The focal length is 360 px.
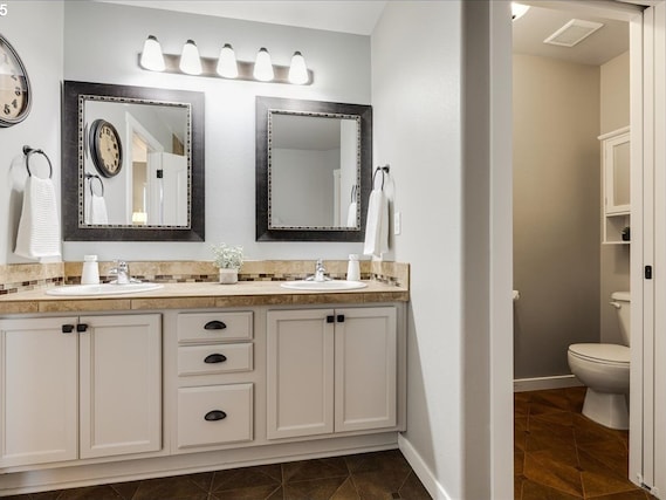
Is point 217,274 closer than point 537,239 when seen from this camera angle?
Yes

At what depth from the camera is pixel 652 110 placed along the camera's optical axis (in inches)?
59.4

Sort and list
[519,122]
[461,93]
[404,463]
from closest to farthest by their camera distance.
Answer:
[461,93] → [404,463] → [519,122]

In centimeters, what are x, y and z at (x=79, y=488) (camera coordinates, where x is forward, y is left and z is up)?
(156, 110, -104)

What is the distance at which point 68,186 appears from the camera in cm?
200

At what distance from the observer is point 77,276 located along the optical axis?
200cm

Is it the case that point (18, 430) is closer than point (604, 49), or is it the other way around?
point (18, 430)

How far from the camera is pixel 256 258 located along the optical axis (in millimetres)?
2229

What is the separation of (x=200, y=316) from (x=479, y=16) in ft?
5.38

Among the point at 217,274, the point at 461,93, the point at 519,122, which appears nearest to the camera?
the point at 461,93

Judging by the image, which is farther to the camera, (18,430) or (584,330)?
(584,330)

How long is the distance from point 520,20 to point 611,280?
6.17 feet

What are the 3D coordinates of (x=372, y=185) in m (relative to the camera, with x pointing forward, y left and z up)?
(2.32, -0.25, 0.41)

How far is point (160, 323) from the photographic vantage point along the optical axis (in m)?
1.57

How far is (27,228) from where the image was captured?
1653 mm

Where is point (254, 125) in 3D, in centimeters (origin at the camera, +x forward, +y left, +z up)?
(222, 48, 76)

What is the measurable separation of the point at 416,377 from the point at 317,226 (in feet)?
3.45

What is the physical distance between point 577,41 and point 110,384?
132 inches

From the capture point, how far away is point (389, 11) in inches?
80.8

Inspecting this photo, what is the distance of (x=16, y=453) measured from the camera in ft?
4.79

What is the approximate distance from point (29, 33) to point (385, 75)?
1817mm

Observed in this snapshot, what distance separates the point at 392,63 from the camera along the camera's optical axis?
2007 mm

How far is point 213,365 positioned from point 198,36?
1.89 meters
